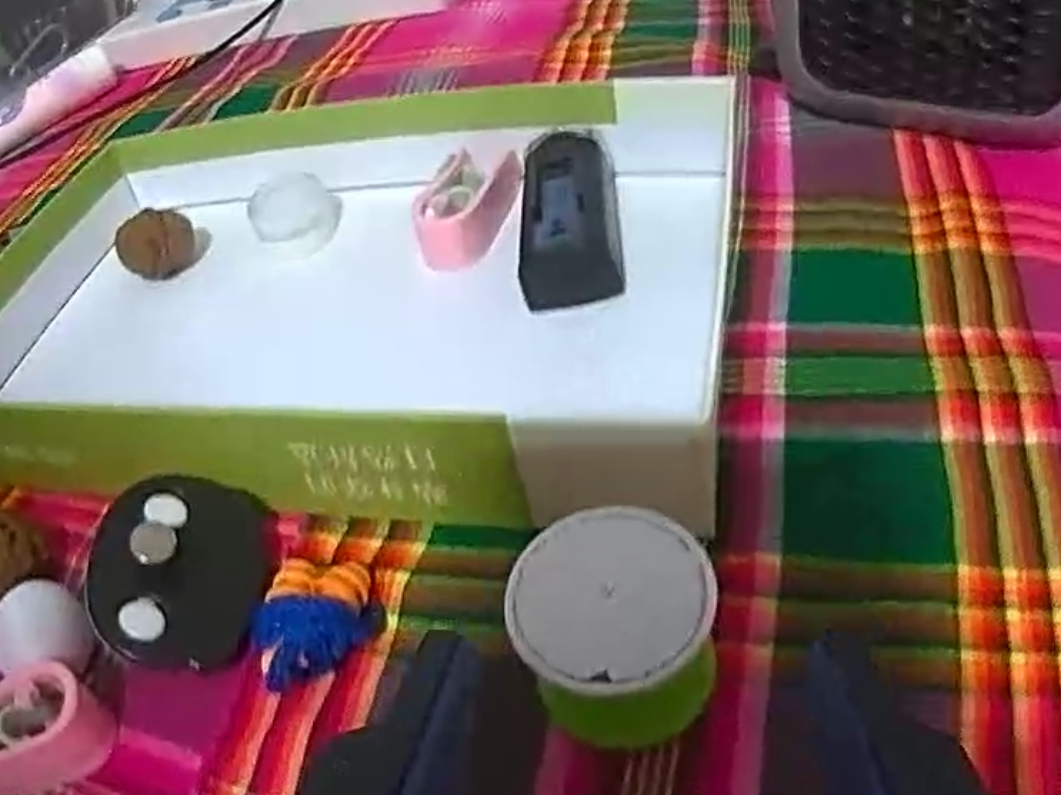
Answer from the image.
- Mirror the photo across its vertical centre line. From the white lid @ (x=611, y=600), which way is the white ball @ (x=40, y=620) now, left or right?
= right
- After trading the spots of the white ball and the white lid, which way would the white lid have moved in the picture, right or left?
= left
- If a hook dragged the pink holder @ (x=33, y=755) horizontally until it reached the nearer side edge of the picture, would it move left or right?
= left
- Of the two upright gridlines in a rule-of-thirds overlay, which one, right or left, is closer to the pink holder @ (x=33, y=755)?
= left
